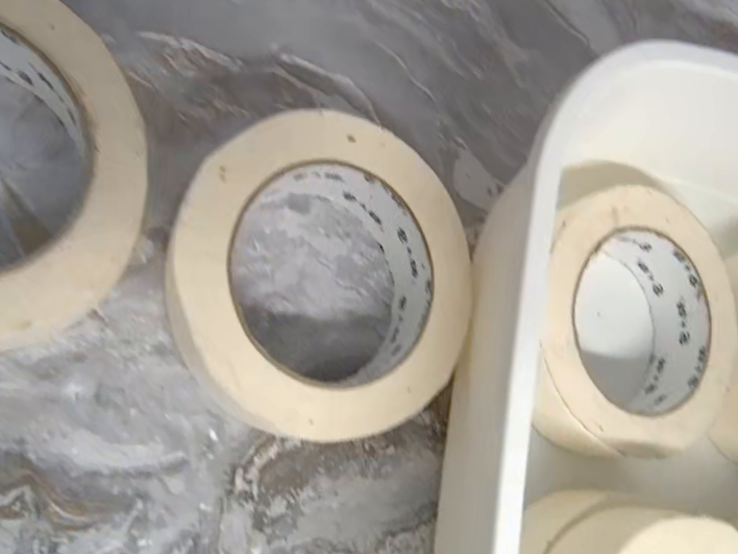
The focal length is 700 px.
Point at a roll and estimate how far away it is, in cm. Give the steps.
Location: (318, 155)
Edges: (318, 111), (318, 440)
Size in the image = 440 - 111 = 329 px
Physical size ≈ 11.4 cm
Depth = focal length · physical size / size in the image = 700 · 11.4 / 329 = 24.3 cm
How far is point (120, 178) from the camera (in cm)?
23.0
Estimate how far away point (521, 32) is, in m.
0.345
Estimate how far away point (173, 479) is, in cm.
26.3
